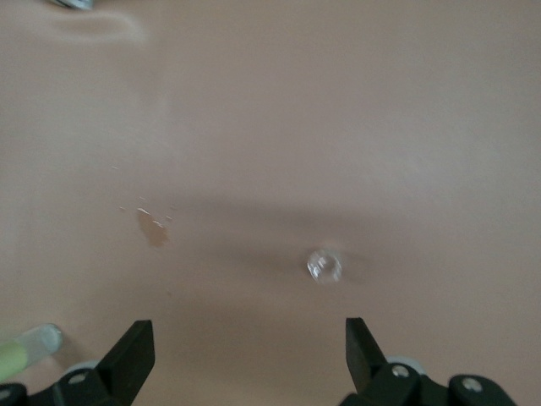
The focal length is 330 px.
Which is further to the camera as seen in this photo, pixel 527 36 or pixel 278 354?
pixel 278 354

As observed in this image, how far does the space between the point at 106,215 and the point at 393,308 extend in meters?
0.606

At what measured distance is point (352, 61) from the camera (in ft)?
1.784

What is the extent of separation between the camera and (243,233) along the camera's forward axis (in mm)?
620

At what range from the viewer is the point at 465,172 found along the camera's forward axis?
510 millimetres

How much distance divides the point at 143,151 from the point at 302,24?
391 millimetres

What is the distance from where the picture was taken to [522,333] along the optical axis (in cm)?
50.5

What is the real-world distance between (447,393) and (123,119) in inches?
28.29

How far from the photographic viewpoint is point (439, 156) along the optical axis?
0.518m

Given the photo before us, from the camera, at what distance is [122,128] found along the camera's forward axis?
67.7 centimetres

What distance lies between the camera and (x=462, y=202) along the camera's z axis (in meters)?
0.514

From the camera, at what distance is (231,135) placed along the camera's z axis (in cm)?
61.3

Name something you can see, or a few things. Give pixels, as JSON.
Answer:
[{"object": "glass", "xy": [325, 265]}]

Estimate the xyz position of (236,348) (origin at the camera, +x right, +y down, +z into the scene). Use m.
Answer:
(-0.071, 0.283, 0.641)

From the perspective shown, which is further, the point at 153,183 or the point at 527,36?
the point at 153,183

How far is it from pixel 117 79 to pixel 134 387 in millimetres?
690

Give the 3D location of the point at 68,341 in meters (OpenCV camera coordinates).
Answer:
(-0.478, 0.320, 0.758)

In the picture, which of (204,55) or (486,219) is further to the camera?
(204,55)
